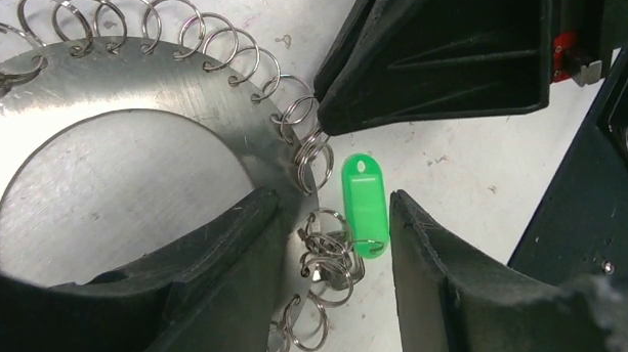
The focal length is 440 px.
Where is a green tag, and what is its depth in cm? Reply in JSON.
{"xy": [361, 171], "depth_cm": 21.2}
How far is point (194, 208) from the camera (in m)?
0.169
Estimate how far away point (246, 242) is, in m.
0.103
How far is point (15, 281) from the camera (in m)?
0.038
